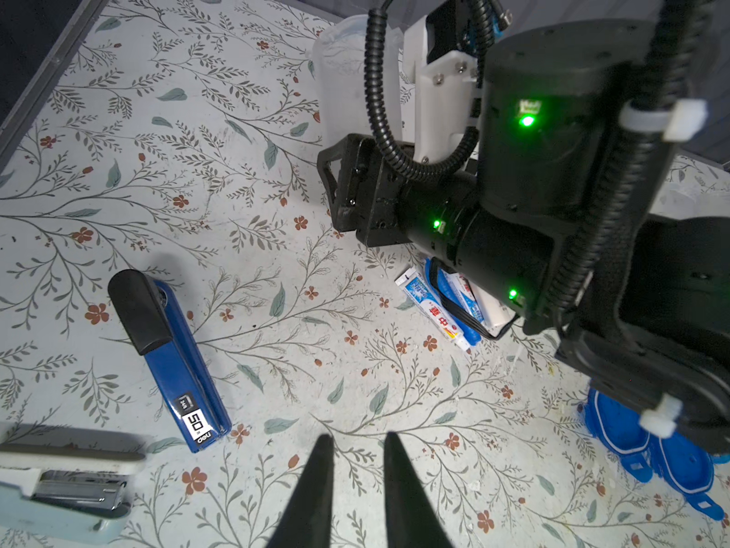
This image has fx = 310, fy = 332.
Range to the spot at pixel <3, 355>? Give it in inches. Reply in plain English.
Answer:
Roughly 9.5 inches.
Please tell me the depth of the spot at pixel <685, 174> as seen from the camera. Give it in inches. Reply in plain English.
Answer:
23.8 inches, roughly.
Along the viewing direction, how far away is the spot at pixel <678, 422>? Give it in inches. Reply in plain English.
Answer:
It's roughly 4.6 inches from the lens.
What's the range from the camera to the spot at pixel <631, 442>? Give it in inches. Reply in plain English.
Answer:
Close to 14.9 inches.
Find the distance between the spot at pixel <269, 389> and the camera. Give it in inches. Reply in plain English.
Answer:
11.4 inches or so.
